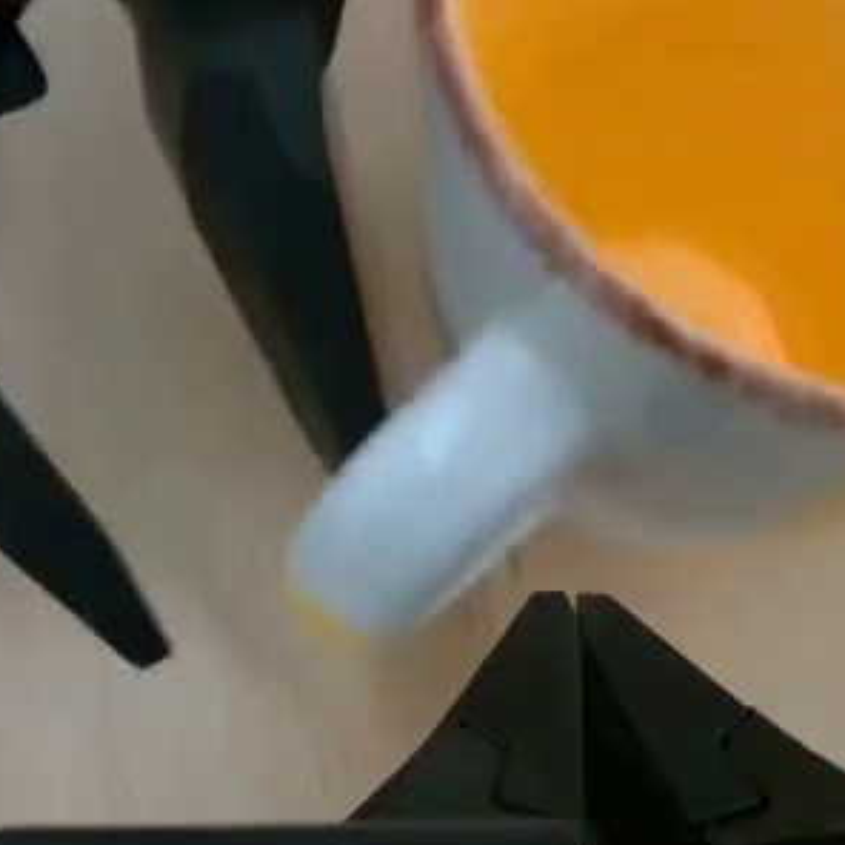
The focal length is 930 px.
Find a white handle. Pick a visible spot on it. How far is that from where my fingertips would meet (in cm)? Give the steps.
Where the fingertips would meet: pixel (590, 630), depth ≈ 10.9 cm
White handle: pixel (432, 503), depth ≈ 8.2 cm
Forward = object depth - fingertip depth = 8.2 - 10.9 = -2.7 cm
Right of the fingertips ≈ -1.6 cm
Down from the fingertips ≈ -1.6 cm
Distance = sqrt(forward^2 + right^2 + down^2) = sqrt((-2.7)^2 + (-1.6)^2 + (-1.6)^2) = 3.5 cm
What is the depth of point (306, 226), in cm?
10.2
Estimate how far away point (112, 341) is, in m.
0.174
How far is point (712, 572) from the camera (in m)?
0.171
